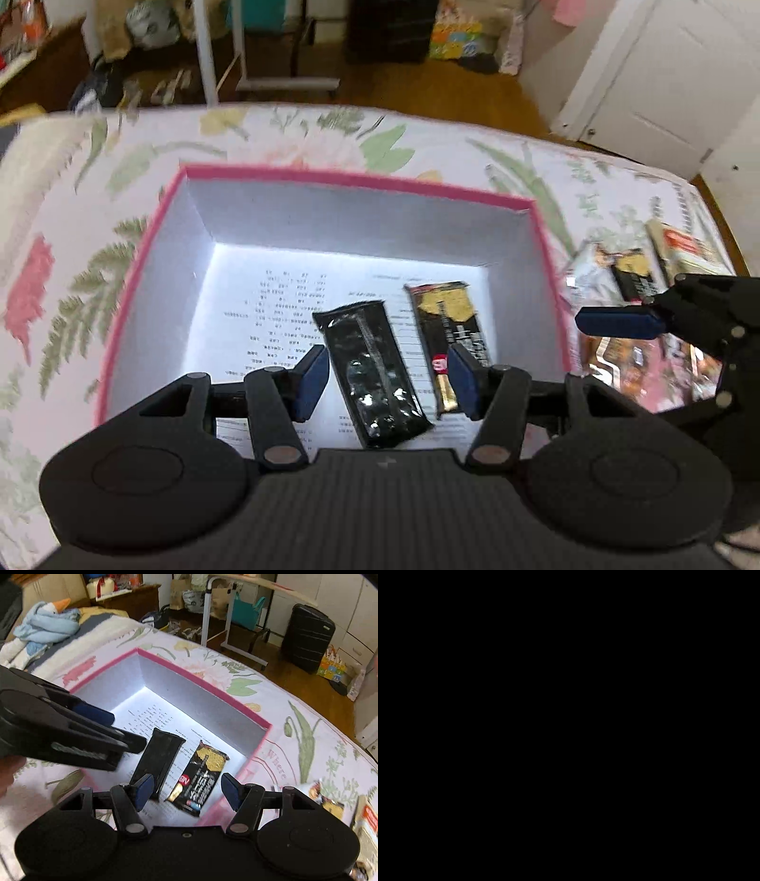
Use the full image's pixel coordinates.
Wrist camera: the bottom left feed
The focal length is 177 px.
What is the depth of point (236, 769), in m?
0.292
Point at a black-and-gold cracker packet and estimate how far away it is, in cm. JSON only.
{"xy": [200, 777], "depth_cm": 27.9}
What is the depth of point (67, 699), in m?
0.142
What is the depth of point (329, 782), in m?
0.267
